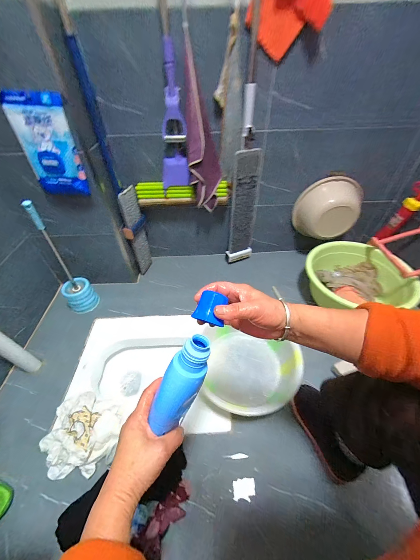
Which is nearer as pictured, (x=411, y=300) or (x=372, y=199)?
(x=411, y=300)

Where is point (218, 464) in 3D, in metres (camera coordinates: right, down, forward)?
(0.024, 0.514, 0.613)

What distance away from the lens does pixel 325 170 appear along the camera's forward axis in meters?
1.028

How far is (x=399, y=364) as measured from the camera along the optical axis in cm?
26.4

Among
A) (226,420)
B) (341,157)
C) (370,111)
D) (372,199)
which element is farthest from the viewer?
(372,199)

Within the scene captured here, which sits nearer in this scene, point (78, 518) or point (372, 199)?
point (78, 518)

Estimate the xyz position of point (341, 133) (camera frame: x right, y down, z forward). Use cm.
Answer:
(52.8, -58.9, 88.5)

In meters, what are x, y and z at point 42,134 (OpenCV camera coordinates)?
(-0.485, -0.422, 0.639)

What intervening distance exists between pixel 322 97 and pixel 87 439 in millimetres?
1309

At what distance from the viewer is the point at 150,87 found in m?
0.740

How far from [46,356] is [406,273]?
1371 mm

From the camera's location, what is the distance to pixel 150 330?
91.1 centimetres

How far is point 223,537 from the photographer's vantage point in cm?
51.2

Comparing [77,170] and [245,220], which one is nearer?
[77,170]

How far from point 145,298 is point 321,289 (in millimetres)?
755

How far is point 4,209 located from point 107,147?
1.405 ft

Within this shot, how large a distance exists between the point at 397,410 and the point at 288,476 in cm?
33.8

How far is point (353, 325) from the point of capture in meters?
0.286

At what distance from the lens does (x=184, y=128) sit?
0.781 m

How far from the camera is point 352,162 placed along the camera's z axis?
992 millimetres

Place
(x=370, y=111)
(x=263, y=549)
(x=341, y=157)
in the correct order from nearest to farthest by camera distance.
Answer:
(x=263, y=549)
(x=370, y=111)
(x=341, y=157)

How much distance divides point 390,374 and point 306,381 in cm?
50.1

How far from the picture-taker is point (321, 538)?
0.512m
